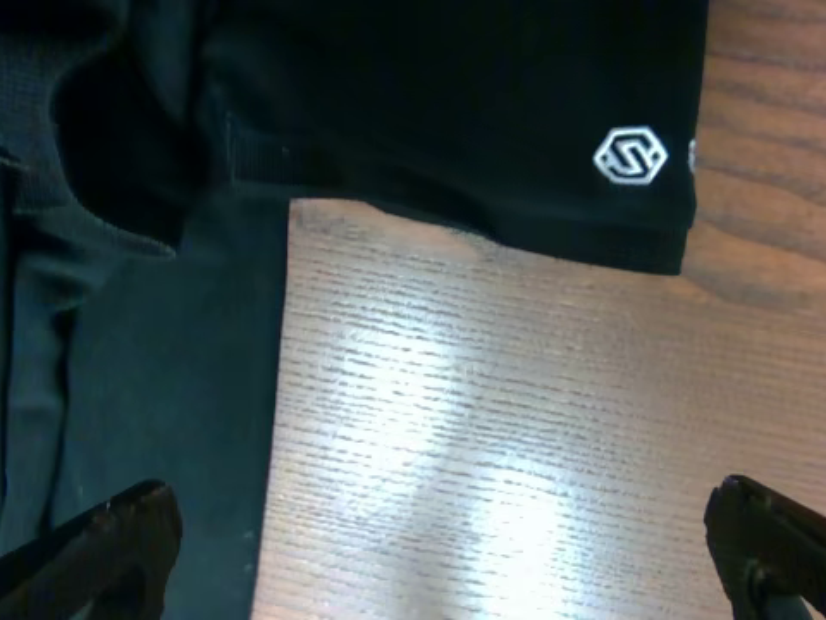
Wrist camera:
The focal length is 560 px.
The logo at (x=630, y=157) is approximately 1.8 centimetres in width.
From the lens, the logo at (x=630, y=157) is about 15.9 centimetres away.
